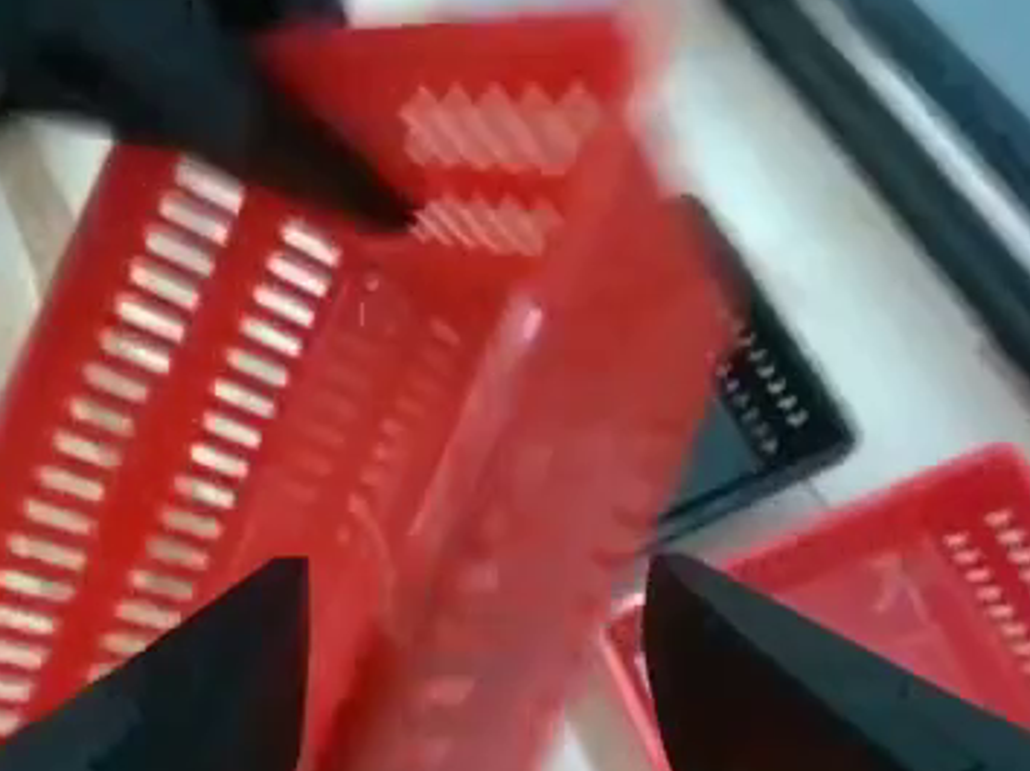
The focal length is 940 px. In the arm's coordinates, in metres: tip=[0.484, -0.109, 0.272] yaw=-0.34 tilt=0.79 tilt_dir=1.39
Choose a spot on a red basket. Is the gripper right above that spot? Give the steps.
Red basket: at (394, 405)
Where the gripper would land: (477, 600)
Offset right in the image ≈ -0.022 m
Offset up in the image ≈ 0.069 m
Image right, in the arm's axes = (cos(yaw), sin(yaw)) = (cos(-0.34), sin(-0.34)) = (0.943, -0.333)
Image up, in the arm's axes = (-sin(yaw), cos(yaw)) = (0.333, 0.943)
Move = offset right · image right + offset up · image up = -0.022 · (0.943, -0.333) + 0.069 · (0.333, 0.943) = (0.002, 0.072) m
New position = tip + move = (0.484, -0.109) + (0.002, 0.072) = (0.486, -0.037) m
Distance to move = √(0.002² + 0.072²) = 0.072 m
Lined up (within 0.02 m)? 0.072 ≥ 0.02, so no
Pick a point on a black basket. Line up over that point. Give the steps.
Black basket: at (775, 434)
Where the gripper would land: (477, 600)
Offset right in the image ≈ 0.103 m
Offset up in the image ≈ 0.120 m
Image right, in the arm's axes = (cos(yaw), sin(yaw)) = (cos(-0.34), sin(-0.34)) = (0.943, -0.333)
Image up, in the arm's axes = (-sin(yaw), cos(yaw)) = (0.333, 0.943)
Move = offset right · image right + offset up · image up = 0.103 · (0.943, -0.333) + 0.120 · (0.333, 0.943) = (0.137, 0.079) m
New position = tip + move = (0.484, -0.109) + (0.137, 0.079) = (0.621, -0.030) m
Distance to move = √(0.137² + 0.079²) = 0.158 m
Already lined up (within 0.02 m)? 0.158 ≥ 0.02, so no
